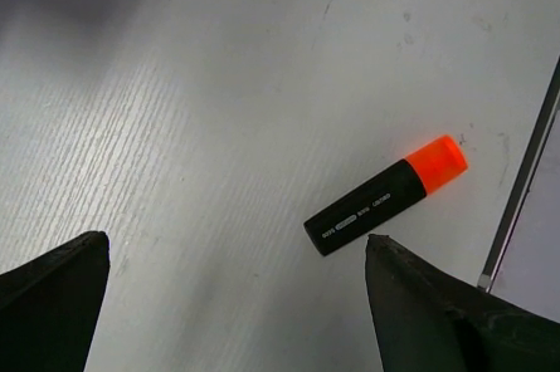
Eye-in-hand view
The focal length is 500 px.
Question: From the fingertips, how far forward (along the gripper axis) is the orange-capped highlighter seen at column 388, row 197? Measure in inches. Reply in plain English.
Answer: The remaining forward travel before the fingers are even with the orange-capped highlighter seen at column 388, row 197 is 4.0 in.

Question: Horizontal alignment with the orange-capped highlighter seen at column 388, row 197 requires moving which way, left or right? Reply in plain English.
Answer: The side of the gripper that the orange-capped highlighter seen at column 388, row 197 is on is the right.

